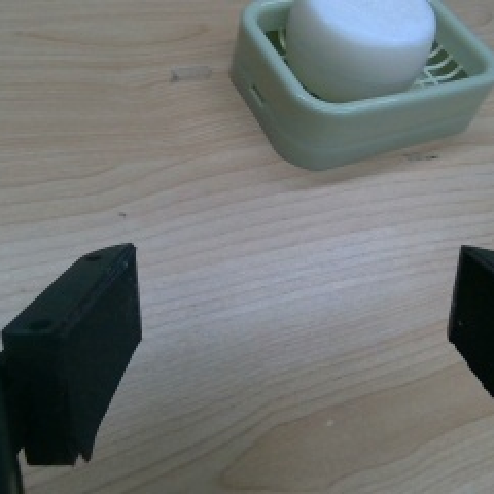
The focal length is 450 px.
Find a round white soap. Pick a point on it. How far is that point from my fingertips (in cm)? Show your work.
Where the fingertips would meet: pixel (293, 272), depth ≈ 11.2 cm
Round white soap: pixel (361, 42), depth ≈ 18.3 cm
Forward = object depth - fingertip depth = 18.3 - 11.2 = 7.1 cm
Right of the fingertips ≈ 3.5 cm
Down from the fingertips ≈ -9.1 cm
Total distance = √(forward² + right² + down²) = √(7.1² + 3.5² + (-9.1)²) = 12.1 cm
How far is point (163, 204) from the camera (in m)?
0.186
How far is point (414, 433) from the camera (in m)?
0.155
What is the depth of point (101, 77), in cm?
21.8
